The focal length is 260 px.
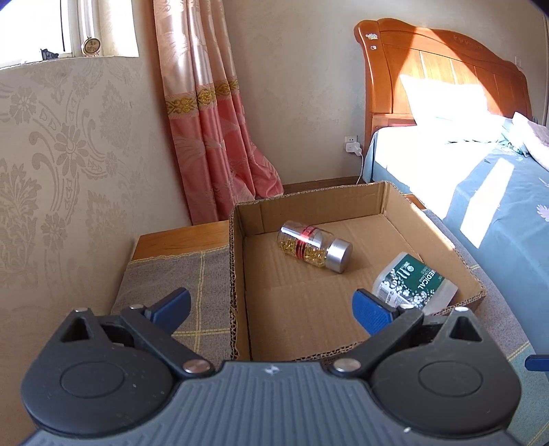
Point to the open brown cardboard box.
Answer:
[237, 261]

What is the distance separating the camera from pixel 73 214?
10.74 inches

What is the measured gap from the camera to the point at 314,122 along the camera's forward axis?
1.351 meters

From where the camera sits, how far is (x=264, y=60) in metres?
1.106

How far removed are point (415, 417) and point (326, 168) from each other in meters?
1.581

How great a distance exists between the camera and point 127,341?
0.255 ft

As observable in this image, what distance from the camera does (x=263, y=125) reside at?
130.7cm

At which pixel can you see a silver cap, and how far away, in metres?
[339,255], 0.296 metres

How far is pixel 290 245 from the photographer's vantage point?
0.336 metres

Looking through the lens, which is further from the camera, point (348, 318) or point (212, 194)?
point (212, 194)

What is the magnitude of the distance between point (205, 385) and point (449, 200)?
3.119 ft

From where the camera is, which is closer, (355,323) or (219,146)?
(355,323)

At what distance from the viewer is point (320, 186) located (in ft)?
5.095

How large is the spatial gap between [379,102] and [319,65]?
1.244 feet

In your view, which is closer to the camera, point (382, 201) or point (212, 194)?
point (382, 201)

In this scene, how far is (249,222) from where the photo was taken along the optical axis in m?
0.390

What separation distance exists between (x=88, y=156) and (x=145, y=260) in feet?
0.653

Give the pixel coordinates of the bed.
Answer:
[480, 192]

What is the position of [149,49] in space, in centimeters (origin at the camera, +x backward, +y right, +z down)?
(-55.5, -36.3, -53.8)

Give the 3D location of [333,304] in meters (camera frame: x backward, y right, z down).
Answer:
(-0.284, 0.072, 0.086)
